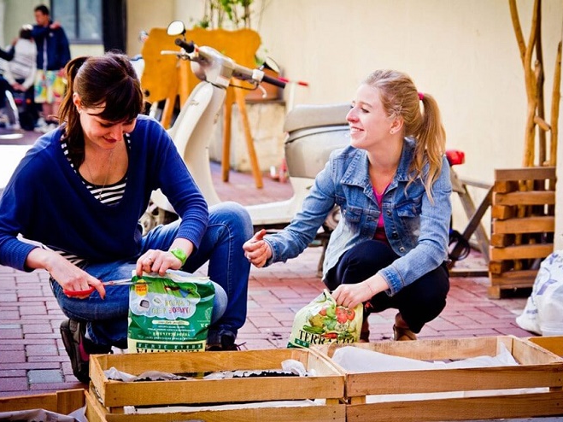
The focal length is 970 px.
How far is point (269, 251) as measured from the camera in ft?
11.6

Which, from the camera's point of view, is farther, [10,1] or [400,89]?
[10,1]

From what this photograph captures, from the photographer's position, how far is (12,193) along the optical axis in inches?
132

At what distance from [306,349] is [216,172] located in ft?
25.6

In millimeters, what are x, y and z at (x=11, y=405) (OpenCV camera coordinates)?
(-805, 580, 2911)

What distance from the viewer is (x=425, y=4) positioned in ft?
25.3

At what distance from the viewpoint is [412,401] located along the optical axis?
10.0 ft

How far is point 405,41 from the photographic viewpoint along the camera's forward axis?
26.5ft

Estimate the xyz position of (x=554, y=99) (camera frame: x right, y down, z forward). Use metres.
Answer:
(1.60, -0.65, 5.65)

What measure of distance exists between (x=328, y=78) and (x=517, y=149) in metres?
3.92

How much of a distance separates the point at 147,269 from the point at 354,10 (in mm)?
6517

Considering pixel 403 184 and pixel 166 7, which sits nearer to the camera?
pixel 403 184

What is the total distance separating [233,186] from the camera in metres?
9.83

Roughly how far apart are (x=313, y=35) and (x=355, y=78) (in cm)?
160

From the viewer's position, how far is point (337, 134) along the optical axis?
560 centimetres

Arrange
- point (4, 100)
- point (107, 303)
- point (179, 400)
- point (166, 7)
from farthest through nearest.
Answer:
point (166, 7), point (4, 100), point (107, 303), point (179, 400)

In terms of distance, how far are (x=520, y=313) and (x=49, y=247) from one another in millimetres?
2608

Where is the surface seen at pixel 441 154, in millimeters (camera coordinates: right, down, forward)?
(627, -223, 3794)

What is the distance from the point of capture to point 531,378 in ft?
10.3

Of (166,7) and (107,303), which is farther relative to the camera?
(166,7)

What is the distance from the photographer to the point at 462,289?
18.7ft

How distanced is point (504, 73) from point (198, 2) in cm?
912

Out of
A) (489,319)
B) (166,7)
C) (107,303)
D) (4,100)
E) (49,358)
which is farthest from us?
(166,7)
